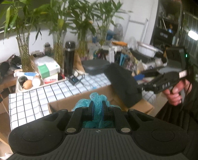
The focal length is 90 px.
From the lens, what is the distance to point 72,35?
1032 mm

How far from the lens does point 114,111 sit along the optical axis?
8.6cm

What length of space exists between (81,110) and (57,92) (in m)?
0.43

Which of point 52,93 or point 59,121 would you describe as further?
point 52,93

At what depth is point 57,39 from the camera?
53.3 cm

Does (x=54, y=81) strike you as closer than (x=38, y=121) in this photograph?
No

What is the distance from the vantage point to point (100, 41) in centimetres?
86.3

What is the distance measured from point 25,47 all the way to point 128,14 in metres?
1.49

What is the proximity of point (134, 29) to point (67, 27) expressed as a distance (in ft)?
3.61

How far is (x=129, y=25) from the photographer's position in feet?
3.95

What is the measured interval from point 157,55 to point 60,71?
116.5 centimetres

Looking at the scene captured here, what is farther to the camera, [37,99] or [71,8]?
[71,8]

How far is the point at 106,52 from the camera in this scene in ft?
2.62

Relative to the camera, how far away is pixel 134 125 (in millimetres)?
68

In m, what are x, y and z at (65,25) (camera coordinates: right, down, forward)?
(-0.215, -0.376, 0.495)

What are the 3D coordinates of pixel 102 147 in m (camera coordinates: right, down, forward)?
(0.003, 0.040, 0.045)

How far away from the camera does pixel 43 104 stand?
1.242 feet

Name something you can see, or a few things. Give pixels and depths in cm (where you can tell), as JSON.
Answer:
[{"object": "teal mesh bath pouf", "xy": [95, 98]}, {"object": "open cardboard box", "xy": [59, 104], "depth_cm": 22.4}]
